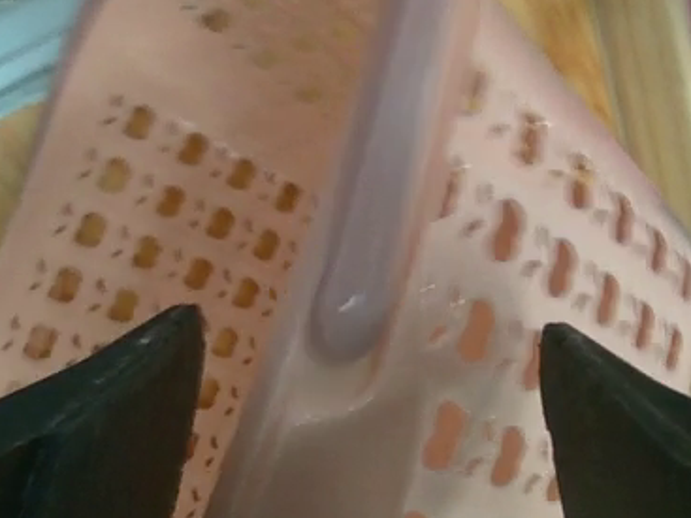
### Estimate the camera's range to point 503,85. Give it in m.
0.147

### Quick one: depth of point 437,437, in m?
0.144

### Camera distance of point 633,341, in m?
0.193

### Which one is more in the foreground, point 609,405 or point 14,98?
point 609,405

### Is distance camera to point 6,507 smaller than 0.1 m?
yep

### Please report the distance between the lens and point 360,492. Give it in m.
0.128

